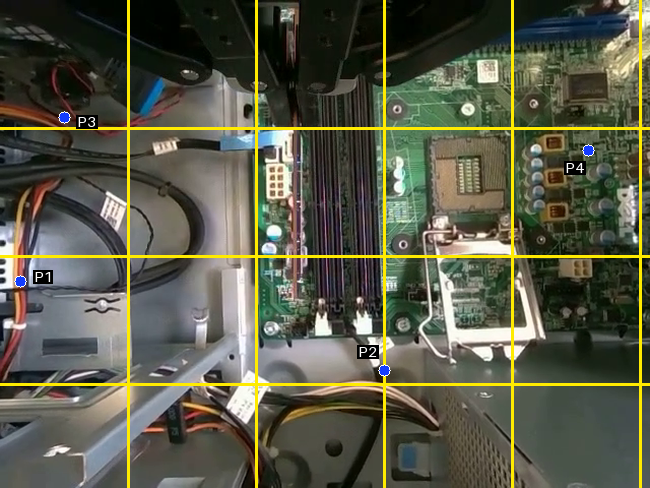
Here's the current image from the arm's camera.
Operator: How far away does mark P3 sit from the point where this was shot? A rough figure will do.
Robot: about 9 inches
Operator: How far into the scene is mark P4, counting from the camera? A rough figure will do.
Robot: about 9 inches
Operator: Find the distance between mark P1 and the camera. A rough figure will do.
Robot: about 7 inches
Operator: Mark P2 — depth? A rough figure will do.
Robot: about 9 inches
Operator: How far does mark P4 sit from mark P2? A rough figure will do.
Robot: about 7 inches
